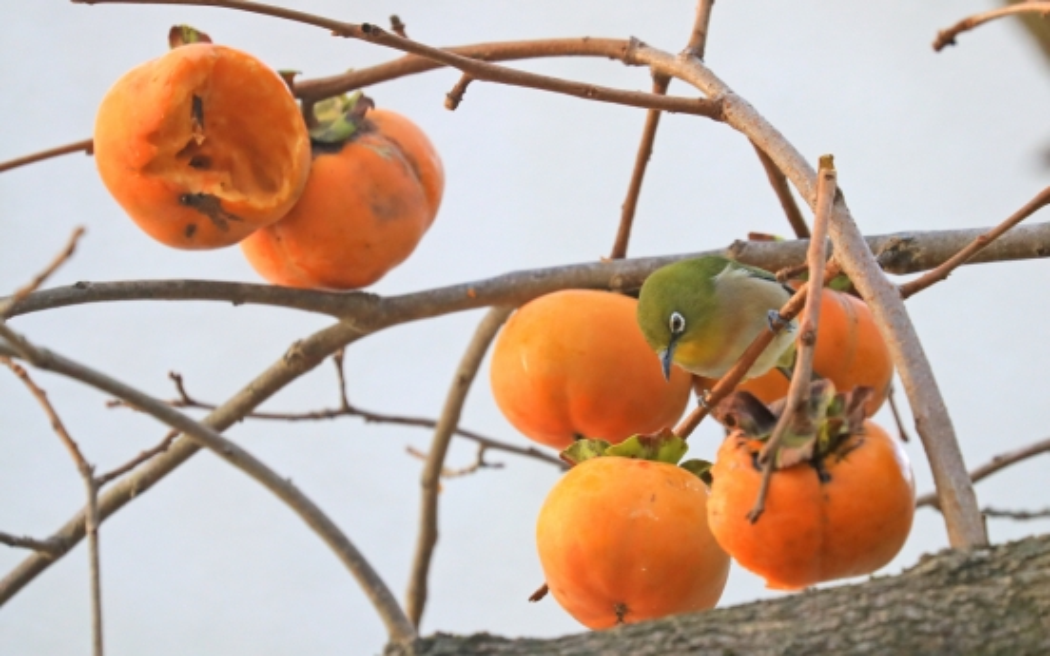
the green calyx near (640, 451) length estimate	4cm
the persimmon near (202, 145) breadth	7cm
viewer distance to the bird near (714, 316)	71cm
